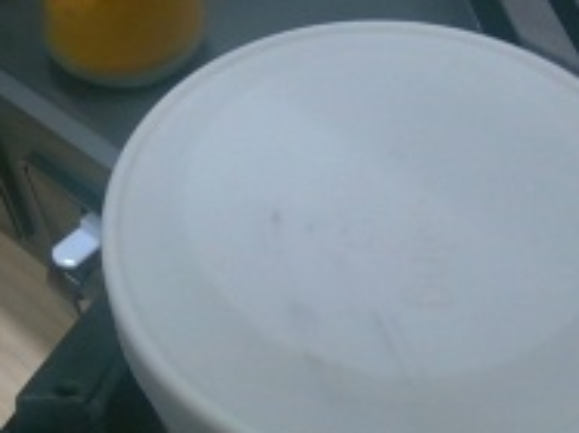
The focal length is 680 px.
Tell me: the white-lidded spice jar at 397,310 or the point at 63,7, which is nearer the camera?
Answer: white-lidded spice jar at 397,310
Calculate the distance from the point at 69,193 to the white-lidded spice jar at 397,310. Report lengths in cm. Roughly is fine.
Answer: 21
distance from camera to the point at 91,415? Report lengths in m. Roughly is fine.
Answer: 0.07
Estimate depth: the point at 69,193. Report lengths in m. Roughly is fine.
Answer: 0.24
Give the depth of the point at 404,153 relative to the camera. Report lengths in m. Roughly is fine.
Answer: 0.07
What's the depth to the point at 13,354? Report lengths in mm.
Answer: 320
